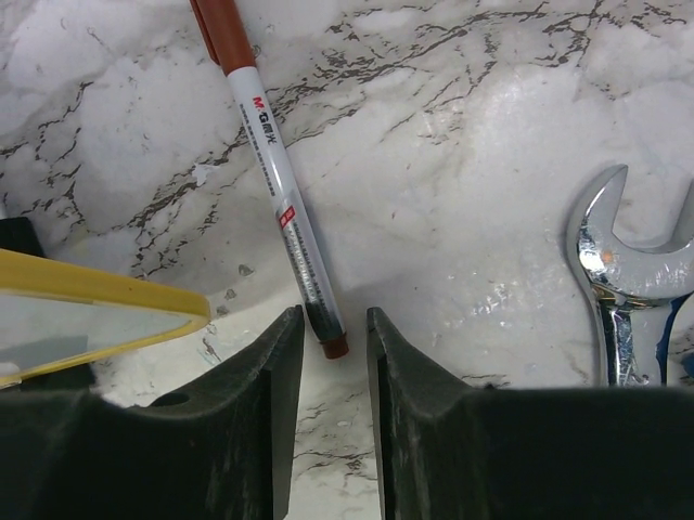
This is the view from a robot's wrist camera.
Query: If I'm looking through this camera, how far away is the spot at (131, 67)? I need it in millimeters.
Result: It's 146 millimeters away.
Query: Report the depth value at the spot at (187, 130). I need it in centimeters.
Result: 14.8 centimeters.
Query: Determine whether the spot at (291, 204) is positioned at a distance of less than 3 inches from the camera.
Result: No.
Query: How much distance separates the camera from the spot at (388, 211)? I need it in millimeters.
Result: 144 millimeters from the camera.
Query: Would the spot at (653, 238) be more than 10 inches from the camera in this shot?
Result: No.
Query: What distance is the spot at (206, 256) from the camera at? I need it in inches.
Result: That's 6.1 inches.
